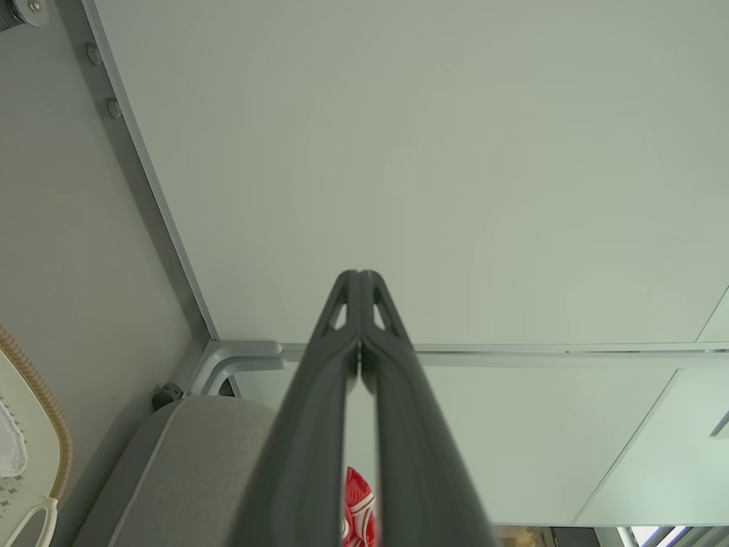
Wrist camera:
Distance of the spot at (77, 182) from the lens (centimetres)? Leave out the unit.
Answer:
57.1
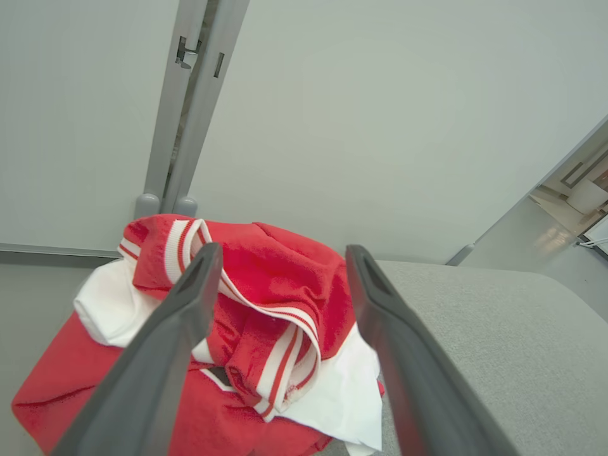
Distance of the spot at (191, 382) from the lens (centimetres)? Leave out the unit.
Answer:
17.2
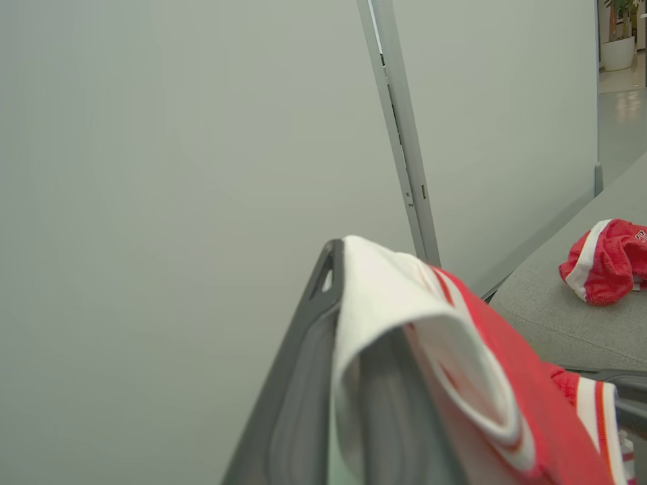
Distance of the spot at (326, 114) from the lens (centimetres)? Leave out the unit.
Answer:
61.6
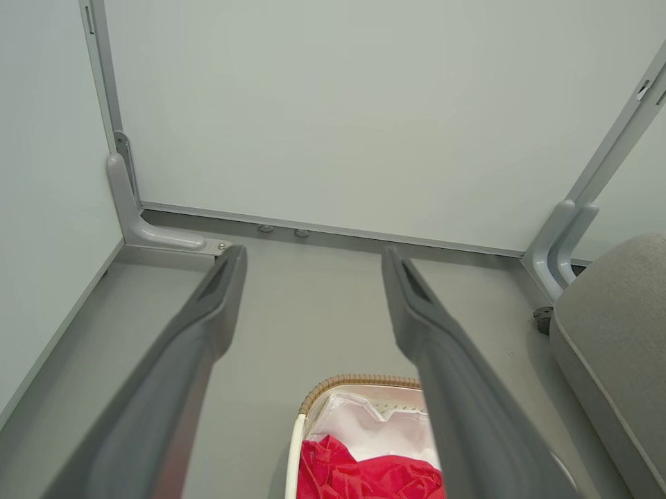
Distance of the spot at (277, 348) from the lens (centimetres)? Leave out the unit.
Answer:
60.7
